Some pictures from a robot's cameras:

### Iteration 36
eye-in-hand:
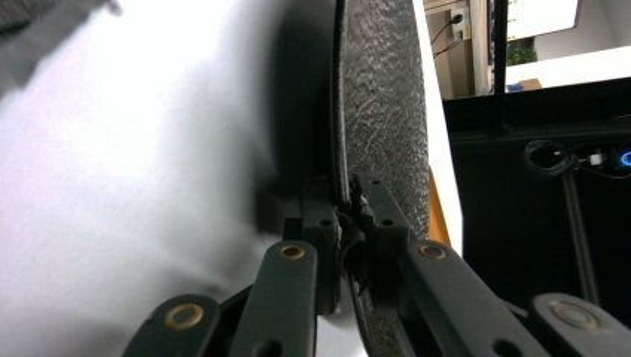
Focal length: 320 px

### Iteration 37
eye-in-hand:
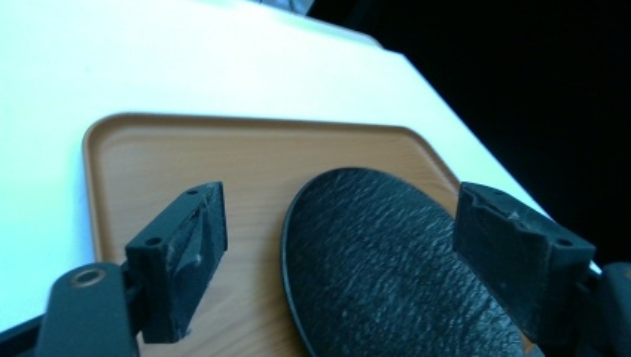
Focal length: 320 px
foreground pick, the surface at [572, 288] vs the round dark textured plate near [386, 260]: the surface at [572, 288]
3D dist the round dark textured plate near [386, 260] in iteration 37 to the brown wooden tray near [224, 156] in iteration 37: 15.7 cm
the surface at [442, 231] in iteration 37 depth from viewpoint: 30.6 cm
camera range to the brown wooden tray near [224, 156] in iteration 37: 26.3 cm
